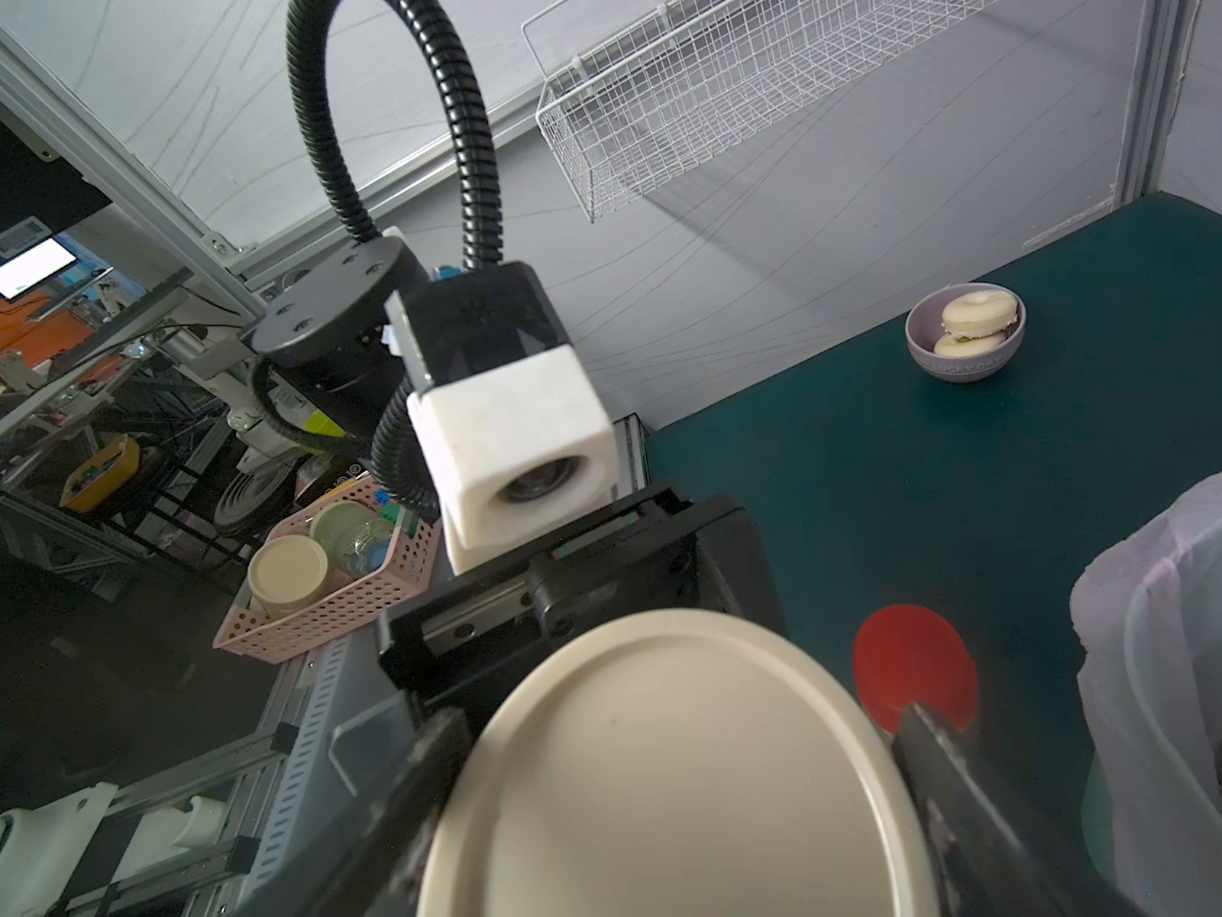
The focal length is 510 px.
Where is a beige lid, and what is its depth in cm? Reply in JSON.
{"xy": [680, 775], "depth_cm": 8.8}
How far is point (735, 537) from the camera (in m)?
0.158
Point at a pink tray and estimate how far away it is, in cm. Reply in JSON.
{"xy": [359, 600], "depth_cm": 69.1}
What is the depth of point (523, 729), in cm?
9.0
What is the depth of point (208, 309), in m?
0.742
